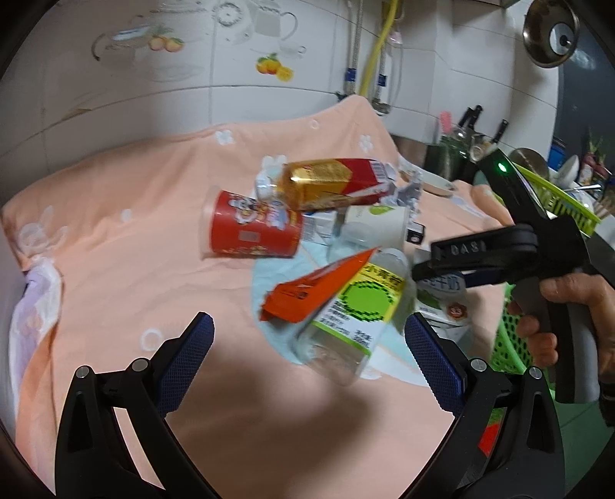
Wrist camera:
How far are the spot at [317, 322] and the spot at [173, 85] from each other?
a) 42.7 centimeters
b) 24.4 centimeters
a
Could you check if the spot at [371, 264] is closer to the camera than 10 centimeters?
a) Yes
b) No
b
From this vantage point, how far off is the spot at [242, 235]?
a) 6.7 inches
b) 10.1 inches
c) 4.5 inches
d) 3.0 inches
b
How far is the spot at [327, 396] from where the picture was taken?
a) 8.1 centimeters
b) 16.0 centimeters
b
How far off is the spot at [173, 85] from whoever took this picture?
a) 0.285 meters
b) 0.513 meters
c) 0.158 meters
a
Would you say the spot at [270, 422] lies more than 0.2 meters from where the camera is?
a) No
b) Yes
a
